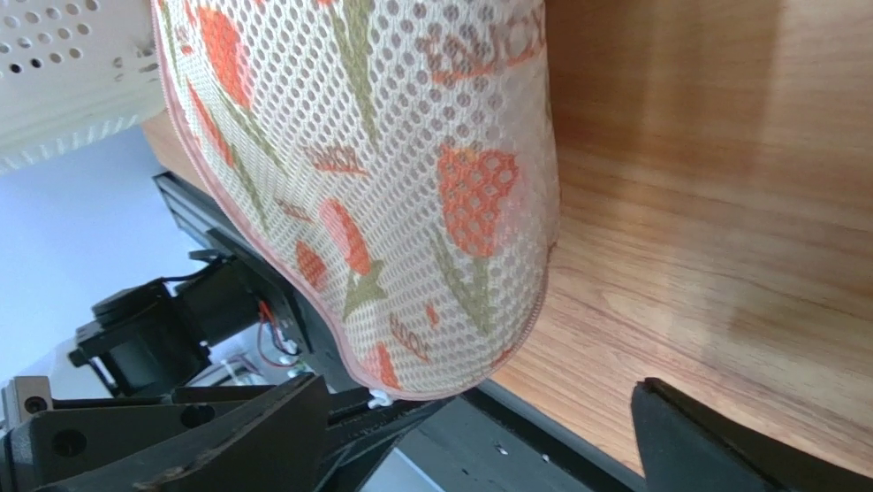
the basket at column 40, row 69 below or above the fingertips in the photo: above
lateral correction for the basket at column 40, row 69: left
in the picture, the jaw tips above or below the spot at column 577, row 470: above
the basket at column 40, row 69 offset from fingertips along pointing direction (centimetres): 23
